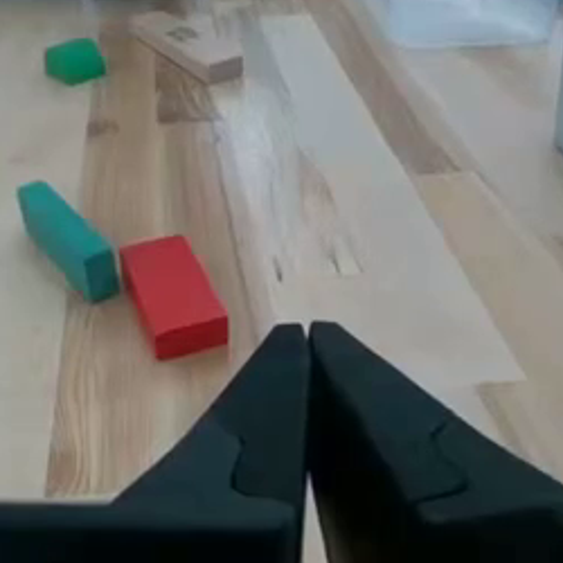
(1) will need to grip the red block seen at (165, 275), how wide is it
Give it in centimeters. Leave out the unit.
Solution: 3.2
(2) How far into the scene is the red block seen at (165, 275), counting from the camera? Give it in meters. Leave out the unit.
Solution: 0.306
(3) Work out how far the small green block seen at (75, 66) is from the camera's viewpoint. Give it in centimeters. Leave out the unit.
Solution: 50.7
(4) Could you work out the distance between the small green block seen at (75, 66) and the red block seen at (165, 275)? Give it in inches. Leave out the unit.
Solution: 10.1
